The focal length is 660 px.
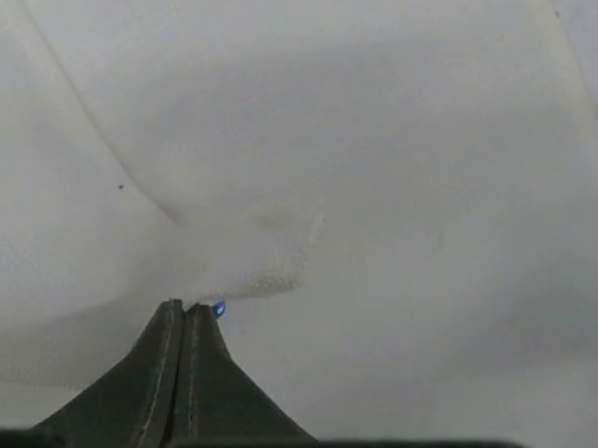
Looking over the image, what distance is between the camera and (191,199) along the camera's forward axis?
185mm

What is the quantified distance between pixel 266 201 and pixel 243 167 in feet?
0.040

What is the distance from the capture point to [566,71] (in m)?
0.225

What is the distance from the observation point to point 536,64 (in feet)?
0.724

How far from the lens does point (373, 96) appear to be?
202 millimetres

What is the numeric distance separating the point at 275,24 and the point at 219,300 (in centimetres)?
8.0

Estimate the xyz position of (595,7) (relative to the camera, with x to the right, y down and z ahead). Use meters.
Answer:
(0.096, -0.071, 0.230)

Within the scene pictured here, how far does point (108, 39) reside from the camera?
0.562ft

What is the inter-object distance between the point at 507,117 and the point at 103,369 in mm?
148

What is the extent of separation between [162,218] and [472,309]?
108 millimetres

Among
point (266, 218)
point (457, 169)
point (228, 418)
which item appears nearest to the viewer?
point (228, 418)

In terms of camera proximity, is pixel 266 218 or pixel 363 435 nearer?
pixel 266 218

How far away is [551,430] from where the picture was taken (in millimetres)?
245

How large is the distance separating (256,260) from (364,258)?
0.116 ft

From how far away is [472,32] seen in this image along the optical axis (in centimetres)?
21.1

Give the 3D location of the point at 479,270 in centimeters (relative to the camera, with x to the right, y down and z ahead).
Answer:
(5.8, 1.5, 22.4)

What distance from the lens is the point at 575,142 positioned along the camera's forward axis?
230 mm

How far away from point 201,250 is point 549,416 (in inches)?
5.62

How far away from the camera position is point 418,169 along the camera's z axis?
21.0 cm

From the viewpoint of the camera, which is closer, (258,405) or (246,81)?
(258,405)

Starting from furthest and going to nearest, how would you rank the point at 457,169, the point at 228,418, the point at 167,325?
the point at 457,169 → the point at 167,325 → the point at 228,418

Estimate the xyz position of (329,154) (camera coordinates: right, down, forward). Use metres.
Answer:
(0.008, -0.021, 0.199)

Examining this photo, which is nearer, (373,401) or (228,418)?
(228,418)
